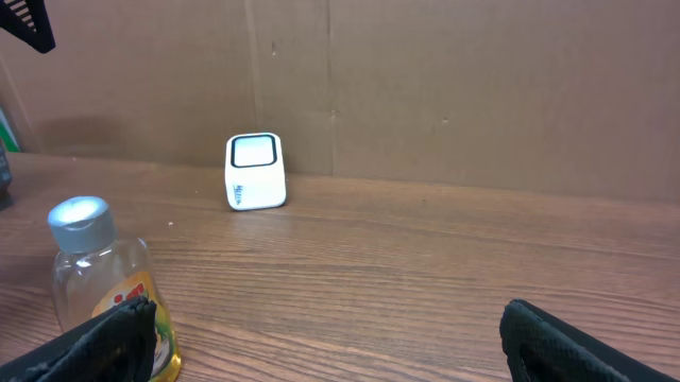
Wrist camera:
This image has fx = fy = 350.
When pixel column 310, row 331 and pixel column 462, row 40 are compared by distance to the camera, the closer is pixel column 310, row 331.
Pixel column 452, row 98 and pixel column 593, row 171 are 10.0 inches apart.
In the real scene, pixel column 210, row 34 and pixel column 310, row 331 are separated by 21.1 inches, point to point.
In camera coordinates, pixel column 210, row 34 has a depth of 23.9 inches.
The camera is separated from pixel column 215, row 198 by 22.8 inches.
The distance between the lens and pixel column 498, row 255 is 16.6 inches.
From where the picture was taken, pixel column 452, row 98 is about 21.7 inches away.
